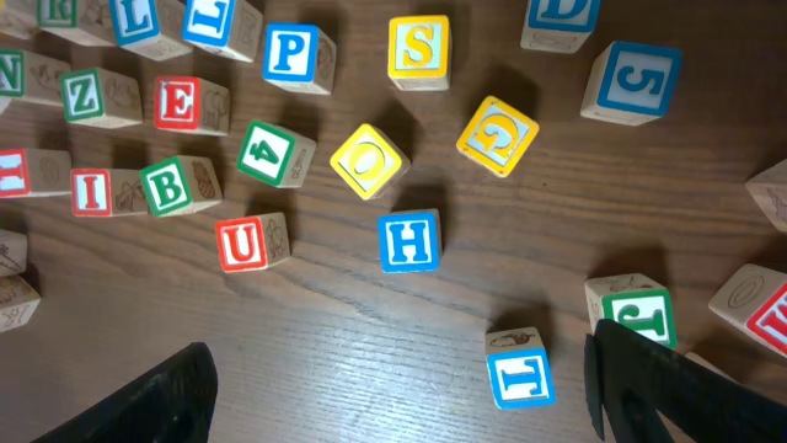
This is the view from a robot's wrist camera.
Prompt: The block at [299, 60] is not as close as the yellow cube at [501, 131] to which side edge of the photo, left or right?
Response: Right.

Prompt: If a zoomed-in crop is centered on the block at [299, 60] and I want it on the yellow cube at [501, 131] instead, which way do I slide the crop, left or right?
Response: Right.

